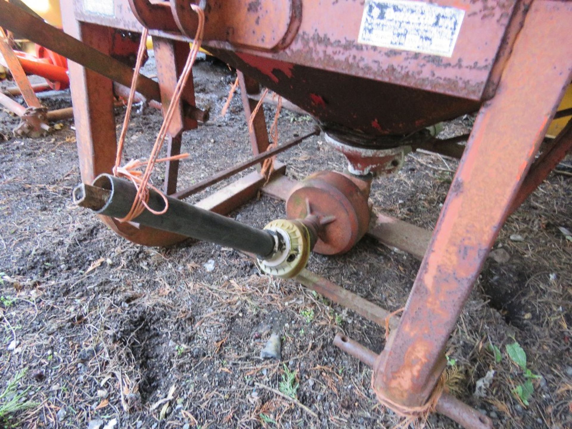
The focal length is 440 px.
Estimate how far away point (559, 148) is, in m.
1.027
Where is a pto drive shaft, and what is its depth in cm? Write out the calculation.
Pixel: (203, 225)
Edge pixels: (77, 187), (308, 254)
Apparent size = sqrt((308 - 77)^2 + (254 - 187)^2) = 241 px
Real size: about 46.1 cm
Depth = focal length * real size / apparent size = 440 * 46.1 / 241 = 84.2 cm
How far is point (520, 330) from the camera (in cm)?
115.3
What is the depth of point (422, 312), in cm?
72.0
